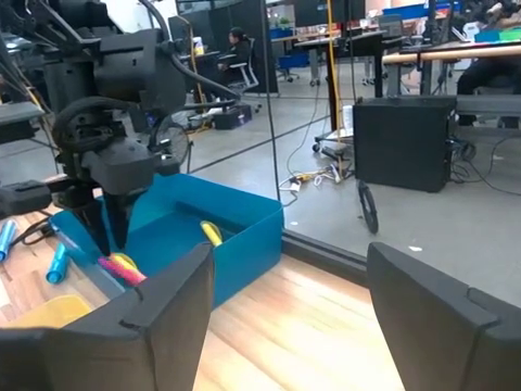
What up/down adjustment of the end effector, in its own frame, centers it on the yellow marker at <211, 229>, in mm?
Down by 147 mm
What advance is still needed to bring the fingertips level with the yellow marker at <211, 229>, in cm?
32.7 cm
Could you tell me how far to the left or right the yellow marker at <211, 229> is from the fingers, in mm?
Left by 75 mm
